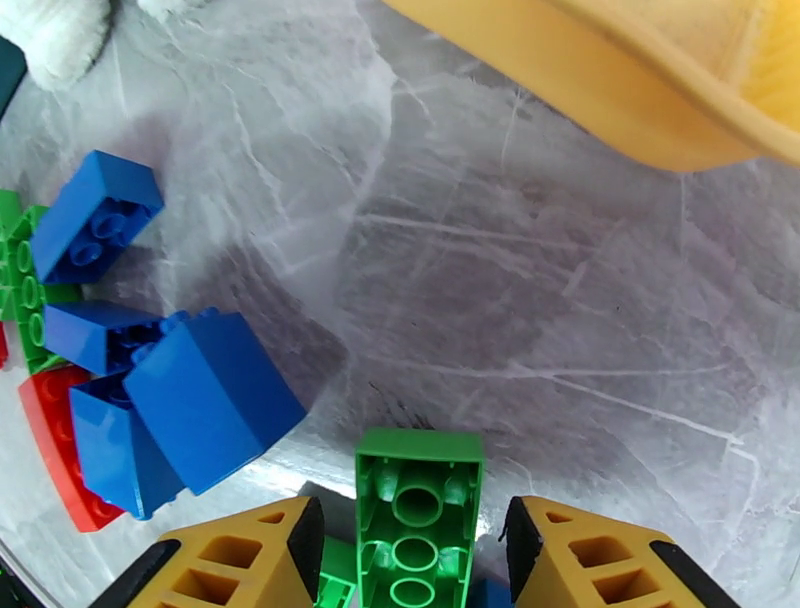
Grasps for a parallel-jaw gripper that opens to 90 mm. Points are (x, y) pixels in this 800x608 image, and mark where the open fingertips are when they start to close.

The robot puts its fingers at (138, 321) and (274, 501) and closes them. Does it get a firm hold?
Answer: No

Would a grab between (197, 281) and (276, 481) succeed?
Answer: Yes

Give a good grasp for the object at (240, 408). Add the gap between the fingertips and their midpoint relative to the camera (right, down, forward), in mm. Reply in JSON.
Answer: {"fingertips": [[201, 281], [253, 488]], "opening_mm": 66, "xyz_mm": [-56, 25, 117]}

